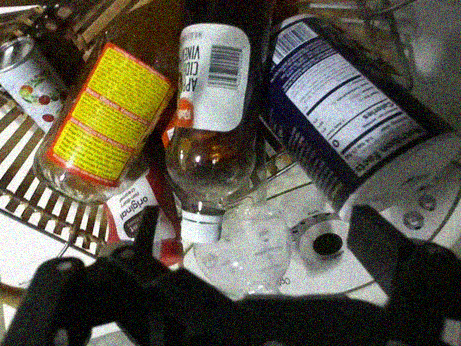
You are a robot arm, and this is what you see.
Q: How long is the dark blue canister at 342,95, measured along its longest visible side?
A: 4.7 inches
